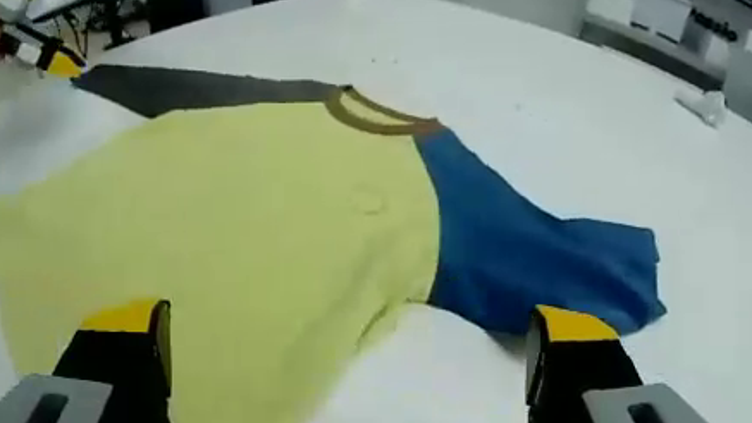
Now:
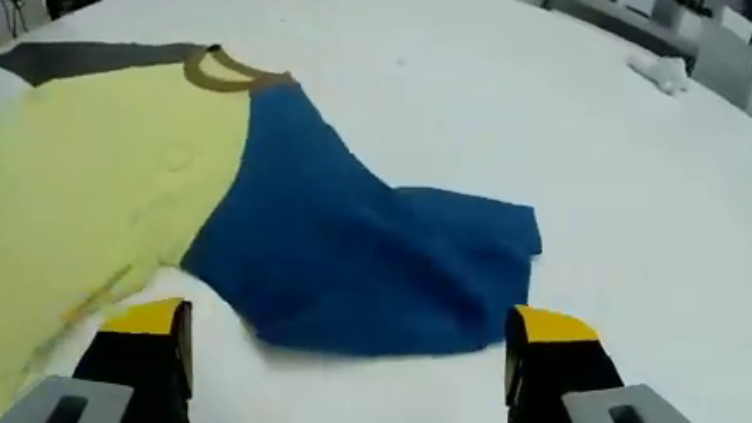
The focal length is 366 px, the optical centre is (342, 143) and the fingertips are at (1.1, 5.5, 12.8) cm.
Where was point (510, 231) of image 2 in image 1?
[643, 247]
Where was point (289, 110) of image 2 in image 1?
[455, 155]
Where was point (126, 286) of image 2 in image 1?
[383, 323]
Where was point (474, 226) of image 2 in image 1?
[623, 245]
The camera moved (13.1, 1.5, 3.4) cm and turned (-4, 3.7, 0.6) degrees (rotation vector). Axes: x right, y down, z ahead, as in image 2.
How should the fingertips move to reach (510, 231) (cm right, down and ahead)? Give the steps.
In image 1: (643, 247)
Lens distortion: too large to triangulate
Estimated depth ≈ 20.3 cm
Right of the camera ≈ 10.3 cm
Down from the camera ≈ 5.4 cm
From the fingertips = (right, down, depth) - fingertips = (10.3, 5.4, 20.3) - (1.1, 5.5, 12.8) = (9.2, -0.1, 7.5) cm
Would the fingertips close on that exact spot? no
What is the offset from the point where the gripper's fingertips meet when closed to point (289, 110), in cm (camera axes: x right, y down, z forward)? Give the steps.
In image 1: (455, 155)
Lens distortion: small
Without the rotation = (455, 155) rotated by (4, -3.7, -0.6) degrees = (430, 128)
Parallax in x = 430 - 289 = 141 px
Pixels from centre = 430 - 342 = 88 px
Depth = (focal length × move right - pixels from centre × move ahead) / parallax = (366 × 13.1 - 88 × 3.4) / 141 = (4794.6 - 299.2) / 141 = 4495.4 / 141 = 31.9 cm
Right of the camera = (x - centre x) × depth / focal length = (289 - 342) × 31.9 / 366 = -4.6 cm
Down from the camera = (y - centre y) × depth / focal length = (110 - 143) × 31.9 / 366 = -2.9 cm
From the fingertips = (right, down, depth) - fingertips = (-4.6, -2.9, 31.9) - (1.1, 5.5, 12.8) = (-5.7, -8.4, 19.1) cm
Would the fingertips close on that exact spot? no
